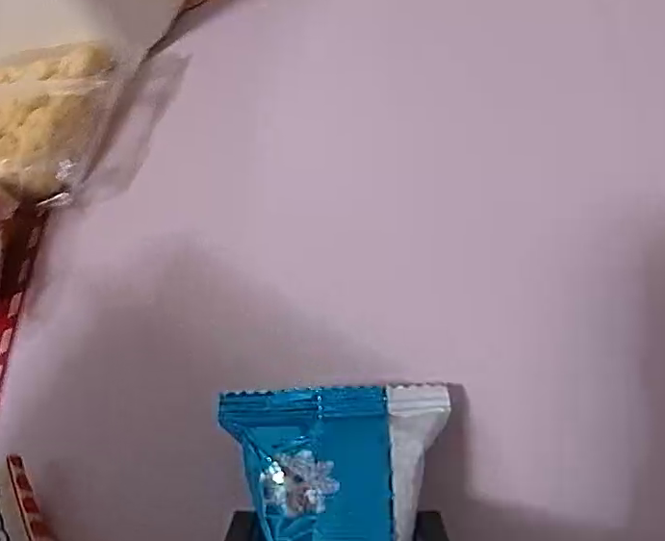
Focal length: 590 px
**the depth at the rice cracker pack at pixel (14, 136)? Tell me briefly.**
In this image, the depth of the rice cracker pack at pixel (14, 136) is roughly 18.5cm.

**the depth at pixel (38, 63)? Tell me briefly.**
In this image, the depth of pixel (38, 63) is roughly 20.2cm.

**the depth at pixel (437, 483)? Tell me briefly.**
In this image, the depth of pixel (437, 483) is roughly 12.7cm.

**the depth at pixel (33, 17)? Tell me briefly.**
In this image, the depth of pixel (33, 17) is roughly 19.5cm.

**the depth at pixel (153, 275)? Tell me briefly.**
In this image, the depth of pixel (153, 275) is roughly 17.2cm.

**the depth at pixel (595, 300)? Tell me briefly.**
In this image, the depth of pixel (595, 300) is roughly 13.9cm.

